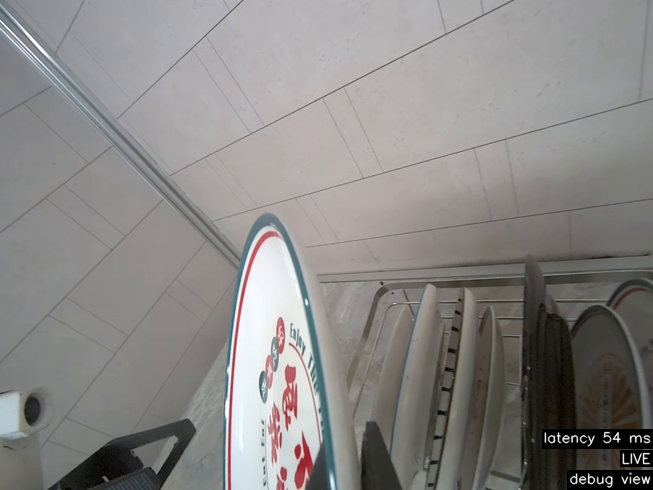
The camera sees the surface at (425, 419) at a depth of 9.3 inches.
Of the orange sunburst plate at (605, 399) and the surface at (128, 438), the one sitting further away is the surface at (128, 438).
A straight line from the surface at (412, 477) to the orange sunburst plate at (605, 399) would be 6.6 inches long.
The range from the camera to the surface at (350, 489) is 2.4 inches.
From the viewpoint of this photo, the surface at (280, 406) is 6.2 inches away.
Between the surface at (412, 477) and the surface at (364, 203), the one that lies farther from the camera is the surface at (364, 203).
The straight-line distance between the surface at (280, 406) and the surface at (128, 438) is 8.3 inches.
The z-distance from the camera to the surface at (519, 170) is 15.7 inches.
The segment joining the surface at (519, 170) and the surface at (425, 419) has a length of 12.9 inches.
